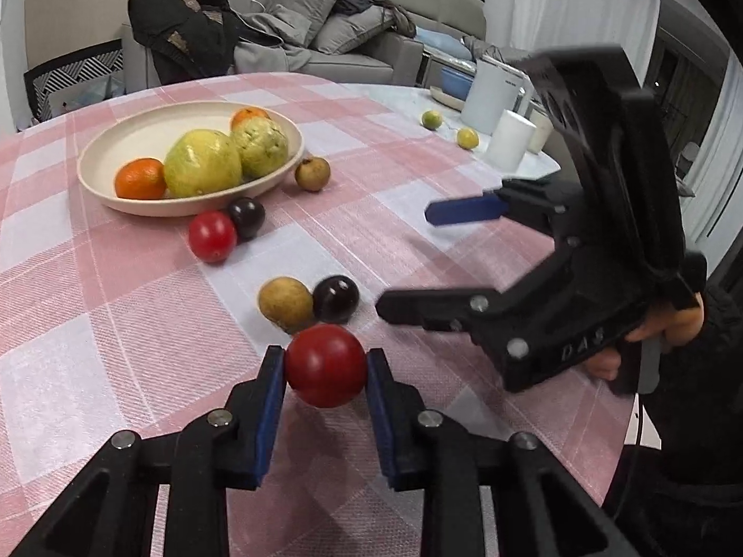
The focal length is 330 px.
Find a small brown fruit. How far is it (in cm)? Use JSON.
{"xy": [314, 171], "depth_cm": 23.7}
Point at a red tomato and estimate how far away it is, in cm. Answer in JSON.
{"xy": [326, 359], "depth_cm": 10.8}
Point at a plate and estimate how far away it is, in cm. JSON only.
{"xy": [147, 133], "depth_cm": 27.3}
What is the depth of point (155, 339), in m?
0.145
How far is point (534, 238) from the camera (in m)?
0.278
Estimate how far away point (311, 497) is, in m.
0.109
